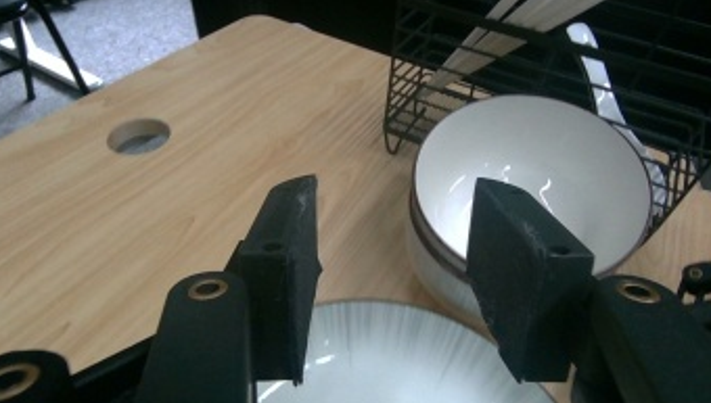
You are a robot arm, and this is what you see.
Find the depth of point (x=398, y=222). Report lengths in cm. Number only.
32
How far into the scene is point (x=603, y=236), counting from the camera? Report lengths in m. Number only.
0.22
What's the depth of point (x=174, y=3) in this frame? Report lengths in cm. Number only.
202
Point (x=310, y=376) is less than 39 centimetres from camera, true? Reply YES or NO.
YES
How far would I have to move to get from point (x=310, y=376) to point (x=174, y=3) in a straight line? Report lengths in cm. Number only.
219
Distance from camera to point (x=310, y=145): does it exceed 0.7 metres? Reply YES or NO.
NO
